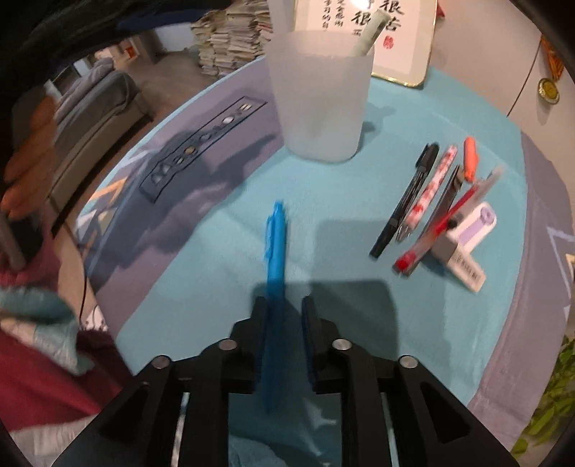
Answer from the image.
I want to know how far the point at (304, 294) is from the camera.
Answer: 5.4 in.
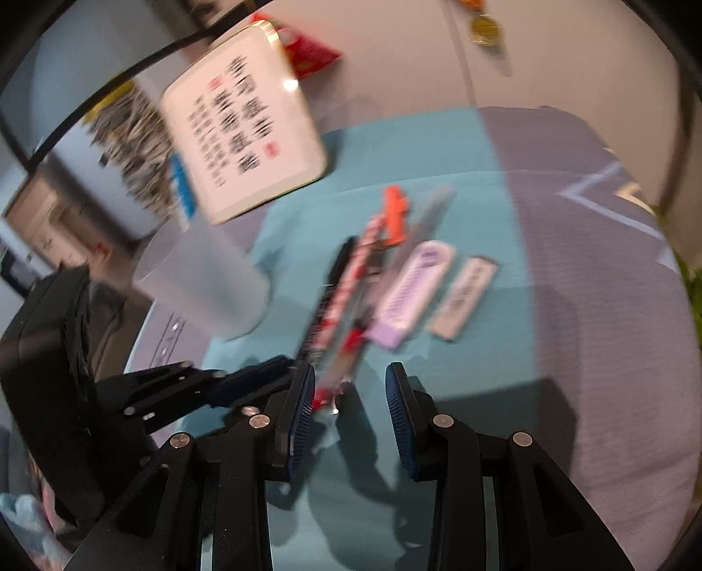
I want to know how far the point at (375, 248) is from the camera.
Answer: 7.8 in.
